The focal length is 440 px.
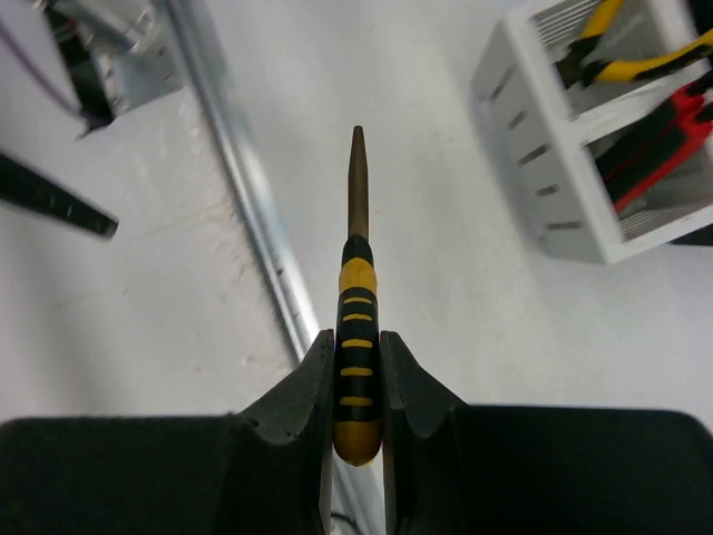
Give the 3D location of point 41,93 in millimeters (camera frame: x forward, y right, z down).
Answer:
(459, -339, -188)

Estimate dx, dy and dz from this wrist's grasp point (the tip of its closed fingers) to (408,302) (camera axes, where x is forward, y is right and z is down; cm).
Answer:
(29.6, 4.9, 0.9)

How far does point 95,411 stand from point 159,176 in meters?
0.272

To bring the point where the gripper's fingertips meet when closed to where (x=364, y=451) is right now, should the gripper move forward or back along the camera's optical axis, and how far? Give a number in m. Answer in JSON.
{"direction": "back", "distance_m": 0.034}

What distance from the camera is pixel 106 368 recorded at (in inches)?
18.83

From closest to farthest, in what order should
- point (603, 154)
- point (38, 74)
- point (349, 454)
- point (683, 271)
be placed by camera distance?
point (349, 454) < point (603, 154) < point (683, 271) < point (38, 74)

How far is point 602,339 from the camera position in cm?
43.1

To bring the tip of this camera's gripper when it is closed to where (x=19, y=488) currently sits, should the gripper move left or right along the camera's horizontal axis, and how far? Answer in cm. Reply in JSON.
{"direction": "left", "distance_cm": 2.2}

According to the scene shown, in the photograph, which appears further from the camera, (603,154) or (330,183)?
(330,183)

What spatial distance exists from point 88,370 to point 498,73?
0.507 m

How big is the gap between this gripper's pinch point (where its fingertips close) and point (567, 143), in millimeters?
230

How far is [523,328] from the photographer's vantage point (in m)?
0.437

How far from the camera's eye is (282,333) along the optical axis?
1.498ft

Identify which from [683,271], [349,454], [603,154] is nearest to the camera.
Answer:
[349,454]

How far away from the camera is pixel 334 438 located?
0.116m

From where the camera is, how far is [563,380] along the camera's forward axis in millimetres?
438

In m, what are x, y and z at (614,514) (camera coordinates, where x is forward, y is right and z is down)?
(0.030, 0.017, 0.017)

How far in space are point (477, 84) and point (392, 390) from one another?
0.380 m

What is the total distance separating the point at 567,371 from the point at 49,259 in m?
0.562

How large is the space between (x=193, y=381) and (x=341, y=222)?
0.233 meters

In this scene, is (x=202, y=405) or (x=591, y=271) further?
(x=202, y=405)

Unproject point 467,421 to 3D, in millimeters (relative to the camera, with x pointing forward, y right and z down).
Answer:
(37, 9, 13)

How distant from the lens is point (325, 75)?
43.0 cm

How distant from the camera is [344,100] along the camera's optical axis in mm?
431

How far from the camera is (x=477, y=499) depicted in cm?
3.5

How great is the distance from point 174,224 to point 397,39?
291 millimetres

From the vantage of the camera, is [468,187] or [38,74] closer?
[468,187]
